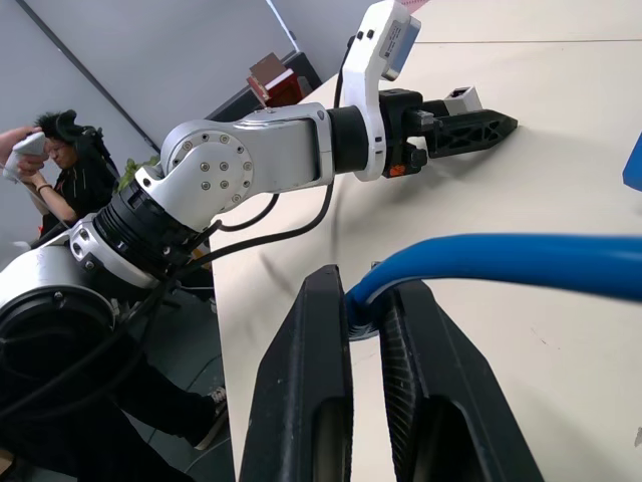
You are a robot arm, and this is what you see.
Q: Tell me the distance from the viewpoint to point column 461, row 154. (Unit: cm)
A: 31.2
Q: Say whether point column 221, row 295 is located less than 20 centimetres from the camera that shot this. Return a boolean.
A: false
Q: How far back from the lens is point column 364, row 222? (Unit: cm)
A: 32.4
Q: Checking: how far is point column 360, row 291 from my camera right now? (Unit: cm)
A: 8.0
